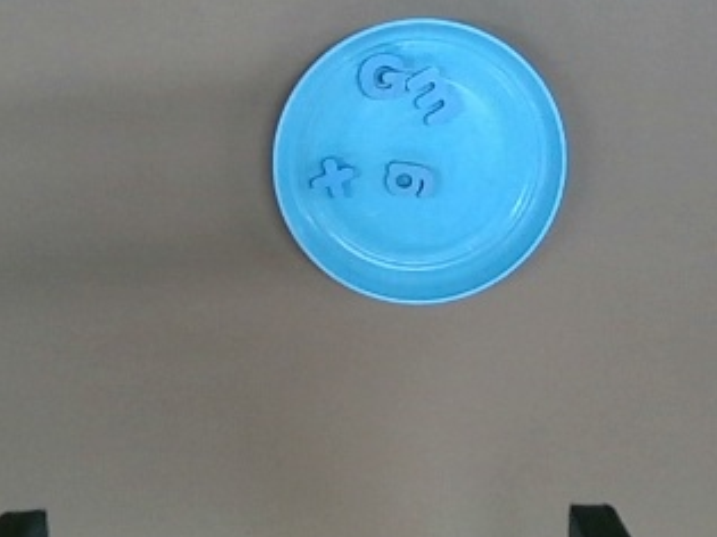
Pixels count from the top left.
quick q: the surface at (479, 262) under 100 centimeters from the cam? (Y/N)

Y.

What's the depth of the surface at (410, 7) in this frame in cm?

58 centimeters.

If I'm looking through this camera, how far away is the surface at (260, 55) in cm?

59 centimeters.

In this picture, how far from the camera is the surface at (192, 51) in cm?

59 centimeters.

Please report the distance between the lens and the surface at (465, 278). In cm, please.

63 centimeters.

Distance from the surface at (410, 7) to the surface at (479, 262) in cm?

18 centimeters.

is the surface at (117, 137) closer than 100 centimeters to the camera
(Y/N)

Y.

